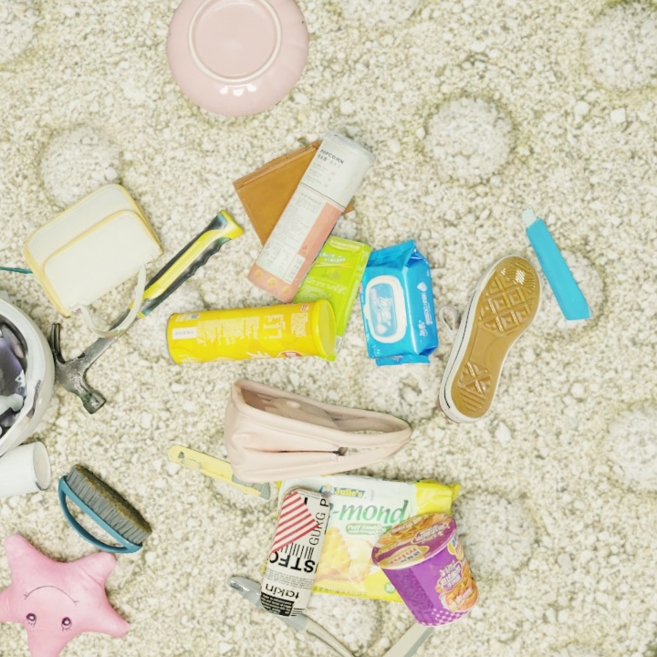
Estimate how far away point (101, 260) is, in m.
1.061
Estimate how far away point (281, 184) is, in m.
1.089
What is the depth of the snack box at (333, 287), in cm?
109.1
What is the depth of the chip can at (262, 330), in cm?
106.5
